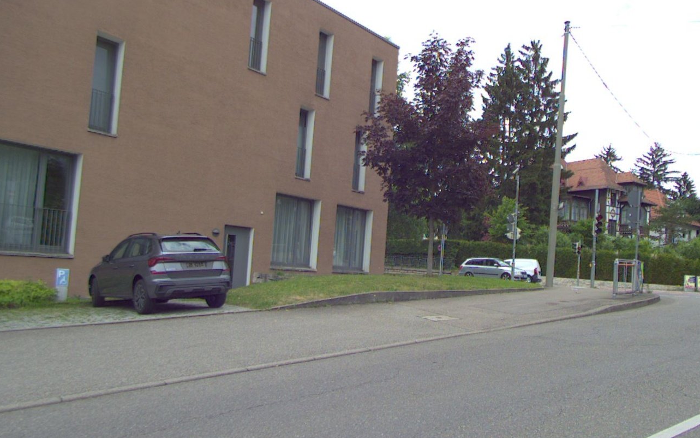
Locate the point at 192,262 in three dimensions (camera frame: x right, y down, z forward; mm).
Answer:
(-3096, 825, 10671)

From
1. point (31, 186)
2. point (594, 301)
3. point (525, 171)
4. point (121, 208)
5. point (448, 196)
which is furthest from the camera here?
point (525, 171)

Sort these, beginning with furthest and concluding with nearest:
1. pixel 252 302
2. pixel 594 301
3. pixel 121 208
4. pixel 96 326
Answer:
pixel 121 208 > pixel 594 301 > pixel 252 302 > pixel 96 326

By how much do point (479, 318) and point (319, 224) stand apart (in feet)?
37.1

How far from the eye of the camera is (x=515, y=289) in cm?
1520

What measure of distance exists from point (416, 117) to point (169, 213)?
835 centimetres

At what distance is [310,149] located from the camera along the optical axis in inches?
812

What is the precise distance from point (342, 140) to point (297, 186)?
3.14 m

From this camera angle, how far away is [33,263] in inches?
541

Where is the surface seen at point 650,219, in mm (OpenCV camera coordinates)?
(41187, 41, 72162)

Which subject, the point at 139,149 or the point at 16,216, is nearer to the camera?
the point at 16,216

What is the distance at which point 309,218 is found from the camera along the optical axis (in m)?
21.1

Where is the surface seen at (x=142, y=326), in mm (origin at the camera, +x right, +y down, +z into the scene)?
(-3277, 1637, 8569)

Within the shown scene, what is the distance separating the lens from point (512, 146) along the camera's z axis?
53474 mm

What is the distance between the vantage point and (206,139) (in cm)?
1726

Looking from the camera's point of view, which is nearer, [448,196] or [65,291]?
[65,291]

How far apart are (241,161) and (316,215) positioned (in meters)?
3.93

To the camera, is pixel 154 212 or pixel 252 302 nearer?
pixel 252 302

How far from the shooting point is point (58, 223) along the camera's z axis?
648 inches

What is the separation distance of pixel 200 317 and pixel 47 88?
27.1ft

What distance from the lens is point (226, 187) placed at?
58.4 ft

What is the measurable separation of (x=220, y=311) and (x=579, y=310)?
7.98 metres

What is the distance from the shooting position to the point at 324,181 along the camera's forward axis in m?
21.1
